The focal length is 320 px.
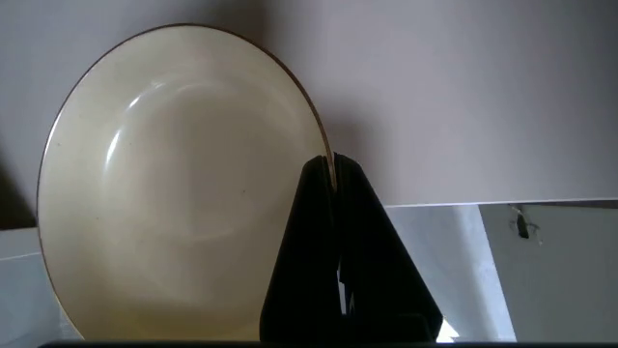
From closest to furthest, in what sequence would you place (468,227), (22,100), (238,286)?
1. (238,286)
2. (22,100)
3. (468,227)

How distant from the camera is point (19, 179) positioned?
0.22 metres

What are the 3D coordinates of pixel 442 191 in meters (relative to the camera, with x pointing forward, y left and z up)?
(0.167, -0.071, -0.010)

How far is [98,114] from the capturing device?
0.498ft

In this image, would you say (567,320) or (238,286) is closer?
(238,286)

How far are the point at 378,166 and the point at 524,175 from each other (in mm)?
73

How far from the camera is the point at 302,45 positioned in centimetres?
19.0

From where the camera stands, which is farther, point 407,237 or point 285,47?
point 407,237

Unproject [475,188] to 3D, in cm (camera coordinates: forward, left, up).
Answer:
(16.4, -8.7, -0.8)

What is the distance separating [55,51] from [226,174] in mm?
178

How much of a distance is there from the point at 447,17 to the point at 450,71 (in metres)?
0.03

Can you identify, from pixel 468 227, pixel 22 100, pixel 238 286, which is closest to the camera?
pixel 238 286

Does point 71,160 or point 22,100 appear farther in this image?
point 22,100

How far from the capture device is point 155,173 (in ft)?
0.52

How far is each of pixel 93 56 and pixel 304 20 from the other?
5.88 inches

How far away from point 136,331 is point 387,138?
157mm

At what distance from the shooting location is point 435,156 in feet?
0.56

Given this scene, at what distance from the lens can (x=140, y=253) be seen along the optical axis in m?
0.16

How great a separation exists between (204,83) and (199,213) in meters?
0.06

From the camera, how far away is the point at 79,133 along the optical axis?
0.15 meters

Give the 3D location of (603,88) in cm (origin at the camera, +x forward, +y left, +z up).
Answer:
(15.5, -14.6, 4.2)

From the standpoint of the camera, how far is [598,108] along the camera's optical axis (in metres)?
0.15

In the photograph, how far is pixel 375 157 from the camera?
6.95 inches
